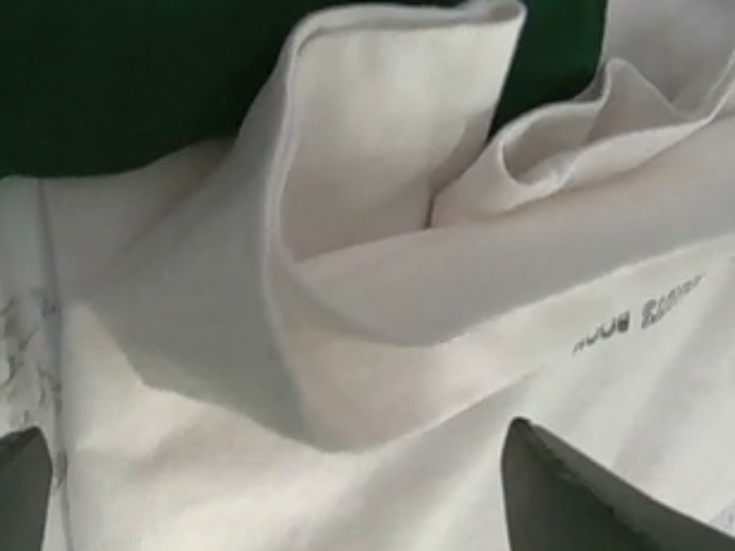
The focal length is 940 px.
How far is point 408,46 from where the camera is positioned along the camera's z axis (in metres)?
0.16

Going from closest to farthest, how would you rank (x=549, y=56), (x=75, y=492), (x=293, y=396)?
(x=293, y=396)
(x=75, y=492)
(x=549, y=56)

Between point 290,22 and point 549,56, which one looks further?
point 549,56

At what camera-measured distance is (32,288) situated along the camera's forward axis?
151 millimetres

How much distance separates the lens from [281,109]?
14.5 cm

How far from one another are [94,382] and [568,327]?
102 mm

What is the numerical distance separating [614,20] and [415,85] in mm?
98

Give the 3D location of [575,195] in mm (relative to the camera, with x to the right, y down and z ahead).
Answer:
(43, -16, 201)

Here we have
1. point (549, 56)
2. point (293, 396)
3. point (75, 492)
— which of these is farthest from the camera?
point (549, 56)

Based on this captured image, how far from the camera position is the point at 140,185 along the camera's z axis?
0.16m

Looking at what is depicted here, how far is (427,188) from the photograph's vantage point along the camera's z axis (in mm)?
182

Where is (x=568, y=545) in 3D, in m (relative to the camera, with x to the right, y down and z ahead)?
(0.024, 0.033, 0.115)

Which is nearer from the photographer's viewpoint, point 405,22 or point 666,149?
point 405,22

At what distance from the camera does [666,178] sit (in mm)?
219

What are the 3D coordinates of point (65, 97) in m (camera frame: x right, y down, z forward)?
(-0.044, -0.026, 0.134)

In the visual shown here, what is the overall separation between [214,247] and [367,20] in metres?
0.05

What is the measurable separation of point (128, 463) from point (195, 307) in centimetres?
4.2

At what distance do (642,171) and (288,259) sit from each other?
0.342 feet

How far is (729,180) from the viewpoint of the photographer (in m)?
0.23

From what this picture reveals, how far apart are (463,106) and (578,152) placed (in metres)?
0.03

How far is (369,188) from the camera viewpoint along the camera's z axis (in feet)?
0.56

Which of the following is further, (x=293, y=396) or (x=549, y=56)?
(x=549, y=56)

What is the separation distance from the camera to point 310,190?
163mm
